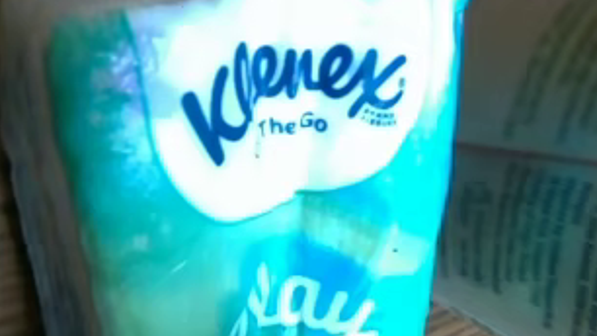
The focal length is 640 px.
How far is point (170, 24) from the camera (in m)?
0.06
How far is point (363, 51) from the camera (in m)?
0.07
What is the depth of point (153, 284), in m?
0.07
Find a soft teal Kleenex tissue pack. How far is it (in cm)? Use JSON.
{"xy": [227, 75], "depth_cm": 6.5}
